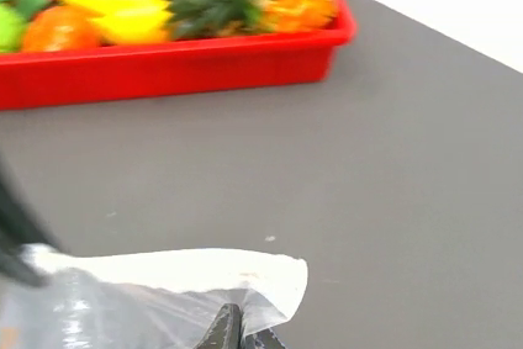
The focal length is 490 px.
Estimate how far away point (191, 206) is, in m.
0.48
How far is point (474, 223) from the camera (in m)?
0.49
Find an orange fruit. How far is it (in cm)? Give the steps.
Position in the image: (59, 27)
Edge pixels: (27, 28), (95, 28)
Size in pixels = 95 - 27 = 68 px
Real size ~ 6.9 cm
Depth = focal length * real size / size in pixels = 490 * 6.9 / 68 = 49.7 cm
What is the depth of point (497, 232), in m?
0.49
